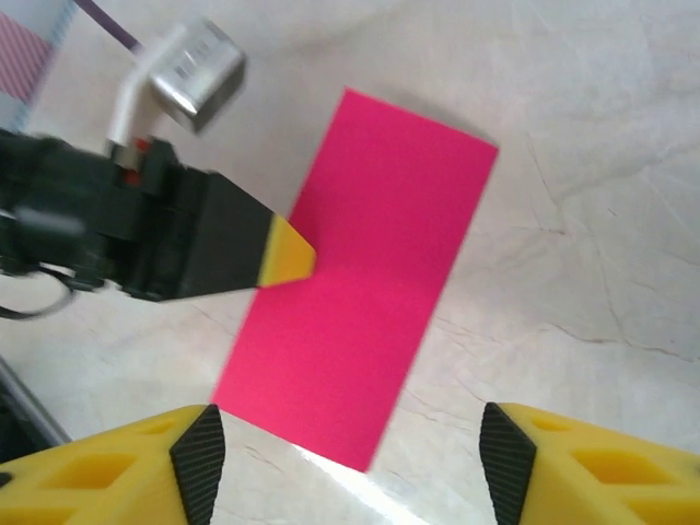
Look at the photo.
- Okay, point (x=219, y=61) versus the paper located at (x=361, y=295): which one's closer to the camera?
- Point (x=219, y=61).
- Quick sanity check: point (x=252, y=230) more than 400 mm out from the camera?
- No.
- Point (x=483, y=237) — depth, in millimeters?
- 230 mm.
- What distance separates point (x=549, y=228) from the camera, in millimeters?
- 215 mm.
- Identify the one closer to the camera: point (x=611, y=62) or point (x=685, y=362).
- Point (x=685, y=362).
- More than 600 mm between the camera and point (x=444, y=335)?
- No.
